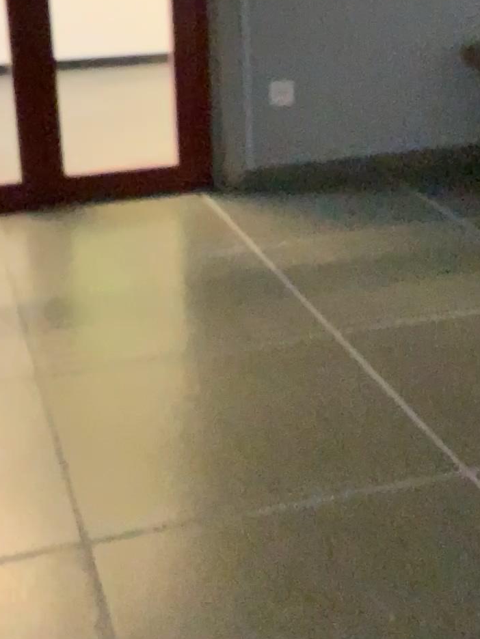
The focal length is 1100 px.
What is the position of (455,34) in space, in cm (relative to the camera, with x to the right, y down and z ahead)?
(79, -105, 397)

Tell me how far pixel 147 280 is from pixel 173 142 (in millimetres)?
1012

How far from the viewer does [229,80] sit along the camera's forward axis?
12.5 ft

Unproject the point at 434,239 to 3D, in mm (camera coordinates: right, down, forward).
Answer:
(591, -243, 3341)

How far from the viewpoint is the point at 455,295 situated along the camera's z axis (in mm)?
2922

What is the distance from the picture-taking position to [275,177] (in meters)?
3.94

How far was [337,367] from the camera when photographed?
8.31 ft

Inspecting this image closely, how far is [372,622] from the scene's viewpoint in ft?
5.68

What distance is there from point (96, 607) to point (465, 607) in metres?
0.57

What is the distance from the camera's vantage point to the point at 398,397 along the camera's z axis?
2.39m

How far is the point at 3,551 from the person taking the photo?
1.91 metres

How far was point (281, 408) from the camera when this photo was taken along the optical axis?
7.74 ft

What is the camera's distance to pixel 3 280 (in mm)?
3080

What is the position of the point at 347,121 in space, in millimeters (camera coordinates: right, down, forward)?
(394, -722, 3979)
